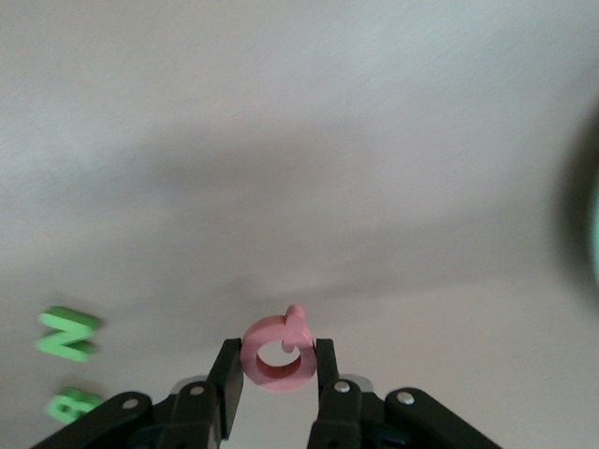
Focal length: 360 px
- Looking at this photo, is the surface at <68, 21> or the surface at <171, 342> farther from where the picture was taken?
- Looks like the surface at <171, 342>.
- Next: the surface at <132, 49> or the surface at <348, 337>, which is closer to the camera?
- The surface at <132, 49> is closest.
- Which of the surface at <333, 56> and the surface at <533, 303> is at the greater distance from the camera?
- The surface at <533, 303> is more distant.
